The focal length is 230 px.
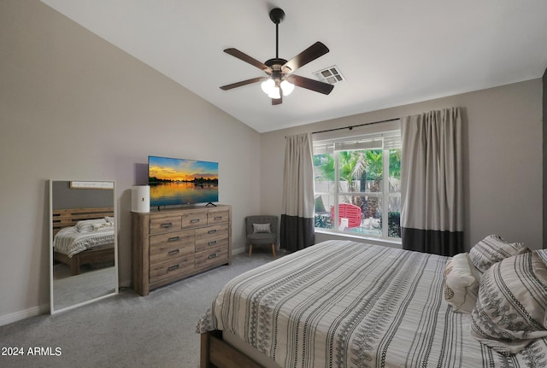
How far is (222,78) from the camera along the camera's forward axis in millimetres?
3113

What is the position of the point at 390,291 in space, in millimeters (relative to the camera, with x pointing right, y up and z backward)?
(747, -690, -1444)

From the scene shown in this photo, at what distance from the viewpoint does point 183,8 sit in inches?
86.7

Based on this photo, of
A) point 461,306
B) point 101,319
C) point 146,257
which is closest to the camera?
point 461,306

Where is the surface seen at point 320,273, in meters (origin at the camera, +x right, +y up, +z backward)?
(0.36, -0.68, -1.71)

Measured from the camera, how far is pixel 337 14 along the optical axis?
201cm

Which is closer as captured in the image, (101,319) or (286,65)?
(286,65)

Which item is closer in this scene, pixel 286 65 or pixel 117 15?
pixel 286 65

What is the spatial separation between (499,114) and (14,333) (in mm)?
5319

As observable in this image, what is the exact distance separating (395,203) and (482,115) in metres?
1.47

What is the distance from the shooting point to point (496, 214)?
2602 mm

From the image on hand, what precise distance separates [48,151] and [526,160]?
5105mm

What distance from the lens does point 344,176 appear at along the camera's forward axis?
391 cm

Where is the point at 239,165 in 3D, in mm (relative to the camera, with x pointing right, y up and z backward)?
(-663, 369, -4426)

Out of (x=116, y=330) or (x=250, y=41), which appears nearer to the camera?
(x=116, y=330)

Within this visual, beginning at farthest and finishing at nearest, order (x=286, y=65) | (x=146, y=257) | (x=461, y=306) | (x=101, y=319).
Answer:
1. (x=146, y=257)
2. (x=101, y=319)
3. (x=286, y=65)
4. (x=461, y=306)

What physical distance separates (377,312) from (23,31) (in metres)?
3.84

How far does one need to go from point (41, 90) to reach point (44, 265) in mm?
1809

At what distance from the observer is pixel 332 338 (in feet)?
3.39

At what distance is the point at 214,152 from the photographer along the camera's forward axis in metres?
3.96

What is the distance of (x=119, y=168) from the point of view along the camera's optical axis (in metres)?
2.87

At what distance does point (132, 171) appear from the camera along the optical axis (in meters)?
3.00

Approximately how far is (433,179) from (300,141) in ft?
6.94
